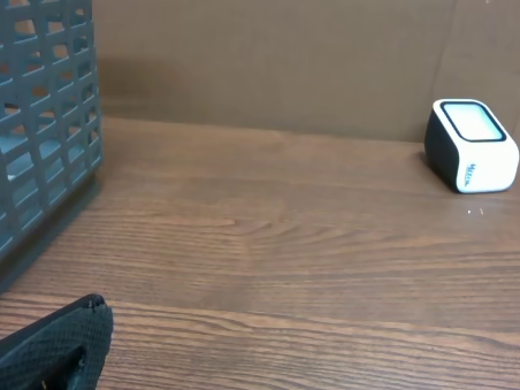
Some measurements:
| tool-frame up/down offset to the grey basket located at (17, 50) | Up by 4 centimetres |
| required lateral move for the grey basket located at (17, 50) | Left |
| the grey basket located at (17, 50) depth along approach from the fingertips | 20 centimetres |
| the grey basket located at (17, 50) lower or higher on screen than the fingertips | Higher |
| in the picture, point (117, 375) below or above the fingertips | Below |
